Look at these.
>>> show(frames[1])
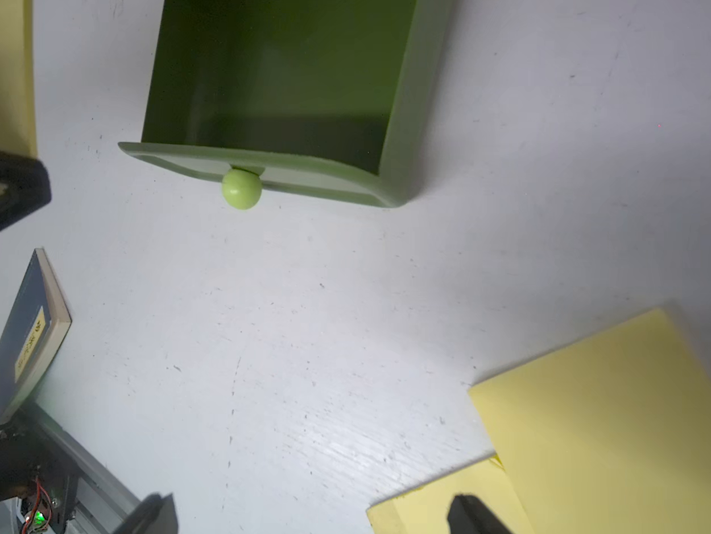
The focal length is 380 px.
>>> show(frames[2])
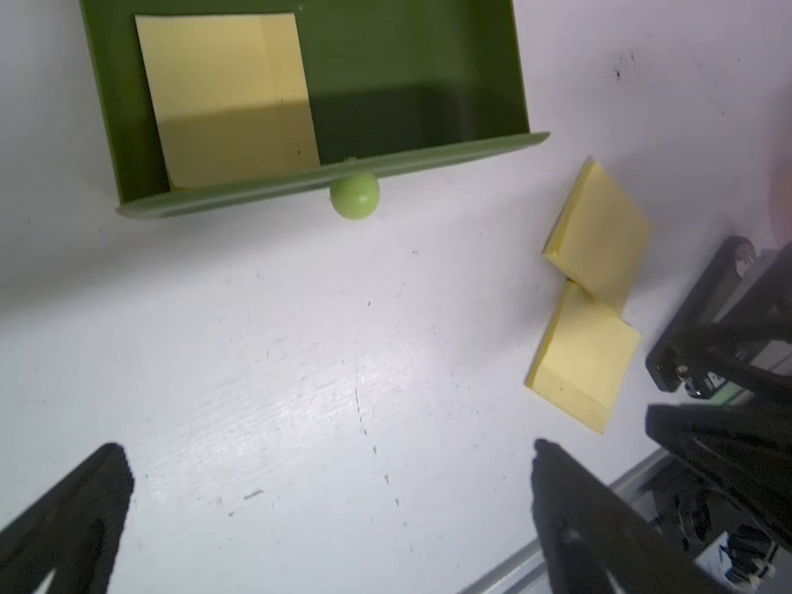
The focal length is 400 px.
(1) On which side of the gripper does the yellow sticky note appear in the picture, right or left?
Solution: left
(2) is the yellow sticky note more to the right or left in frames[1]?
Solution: right
